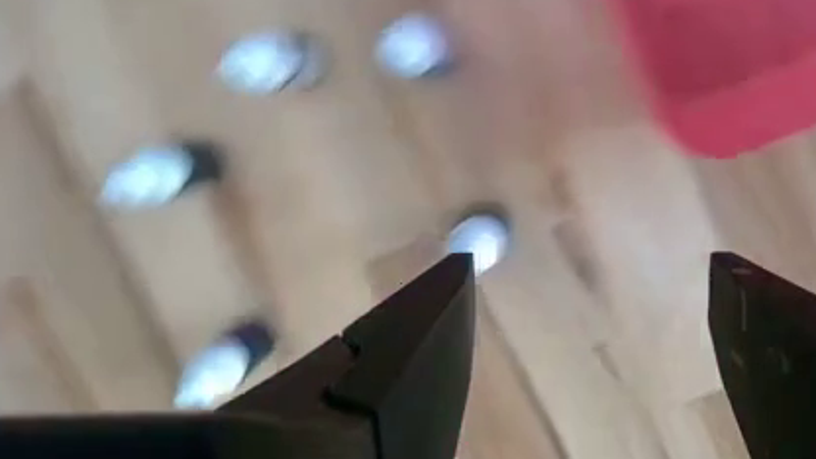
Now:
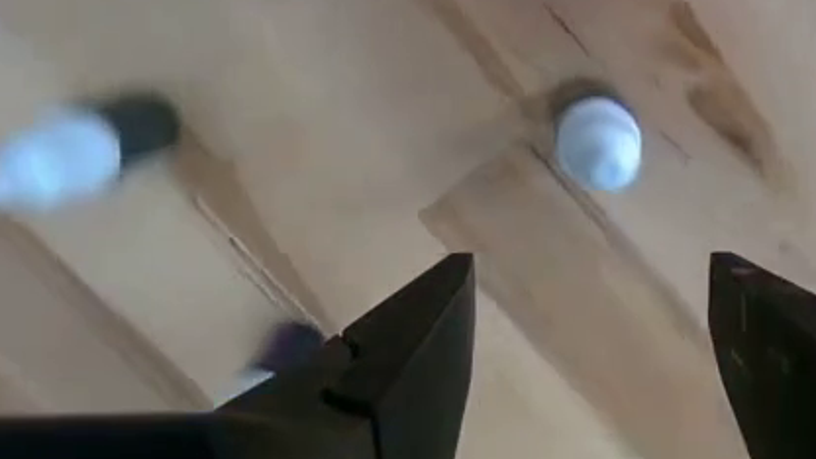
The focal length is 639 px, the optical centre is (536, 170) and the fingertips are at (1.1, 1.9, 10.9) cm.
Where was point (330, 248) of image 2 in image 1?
[296, 274]
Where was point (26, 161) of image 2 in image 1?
[139, 176]
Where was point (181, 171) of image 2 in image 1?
[217, 199]
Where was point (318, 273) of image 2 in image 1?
[283, 289]
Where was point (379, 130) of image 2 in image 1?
[352, 204]
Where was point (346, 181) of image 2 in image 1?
[321, 231]
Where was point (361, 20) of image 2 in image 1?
[358, 135]
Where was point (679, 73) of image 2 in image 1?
[549, 215]
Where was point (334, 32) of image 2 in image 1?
[340, 139]
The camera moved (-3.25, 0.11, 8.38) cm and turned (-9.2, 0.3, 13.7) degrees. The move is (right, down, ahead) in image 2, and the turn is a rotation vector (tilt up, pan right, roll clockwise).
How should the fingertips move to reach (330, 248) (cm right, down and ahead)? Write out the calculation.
Same point in image 1: (296, 274)
Lens distortion: small
Corrected for the turn = (296, 274) rotated by (9.2, -0.3, -13.7) degrees = (316, 225)
Shift in y = 225 - 248 = -23 px
Pixels from centre = 225 - 170 = 55 px
Depth = (focal length * move down - pixels from centre * move ahead) / shift = (639 * 0.11 - 55 * 8.38) / (-23) = (70.29 - 460.9) / (-23) = -390.61 / (-23) = 17.0 cm
Right of the camera = (x - centre x) * depth / focal length = (330 - 536) * 17.0 / 639 = -5.5 cm
Down from the camera = (y - centre y) * depth / focal length = (248 - 170) * 17.0 / 639 = 2.1 cm
From the fingertips = (right, down, depth) - fingertips = (-5.5, 2.1, 17.0) - (1.1, 1.9, 10.9) = (-6.6, 0.2, 6.1) cm
Between the fingers? no
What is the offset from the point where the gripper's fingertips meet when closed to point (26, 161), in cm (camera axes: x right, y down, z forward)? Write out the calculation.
Same point in image 1: (139, 176)
Lens distortion: small
Corrected for the turn = (139, 176) rotated by (9.2, -0.3, -13.7) degrees = (135, 169)
Shift in x = 135 - 26 = 109 px
Pixels from centre = 135 - 536 = -401 px
Depth = (focal length * move right - pixels from centre * move ahead) / shift = (639 * (-3.25) - (-401) * 8.38) / 109 = (-2076.75 - (-3360.38)) / 109 = 1283.63 / 109 = 11.8 cm
Right of the camera ≈ -9.6 cm
Down from the camera ≈ -0.2 cm
From the fingertips = (right, down, depth) - fingertips = (-9.6, -0.2, 11.8) - (1.1, 1.9, 10.9) = (-10.7, -2.1, 0.9) cm
Between the fingers? no
